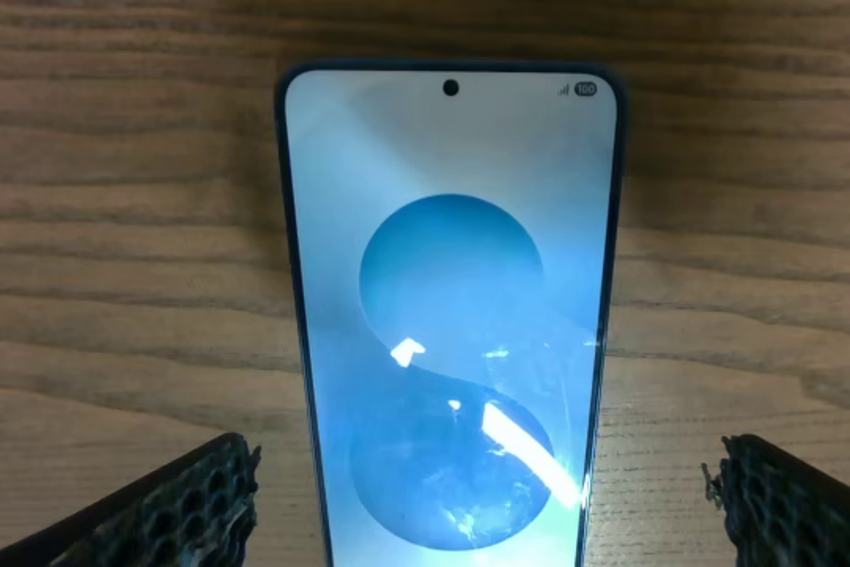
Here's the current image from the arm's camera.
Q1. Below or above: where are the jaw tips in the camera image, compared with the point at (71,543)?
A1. above

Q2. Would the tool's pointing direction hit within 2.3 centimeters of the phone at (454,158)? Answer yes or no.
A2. no

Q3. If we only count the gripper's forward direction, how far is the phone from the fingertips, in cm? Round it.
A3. 4 centimeters

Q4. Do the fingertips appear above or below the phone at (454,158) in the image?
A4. below

